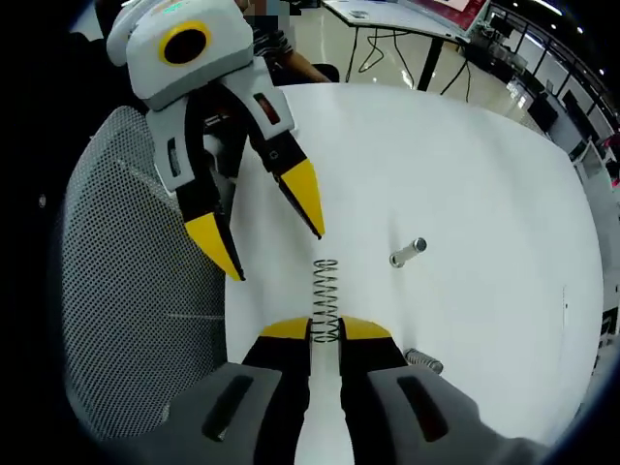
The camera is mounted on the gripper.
(1) distance from camera to point 436,239 (centimeters)?
Solution: About 20.9cm.
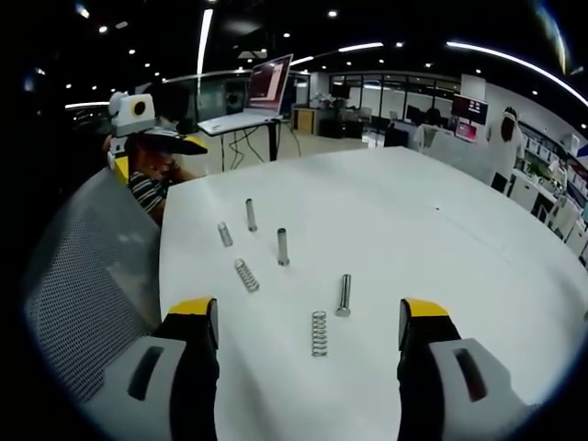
(2) distance from camera to point 204,187 (centimeters)?
Solution: About 49.7cm.
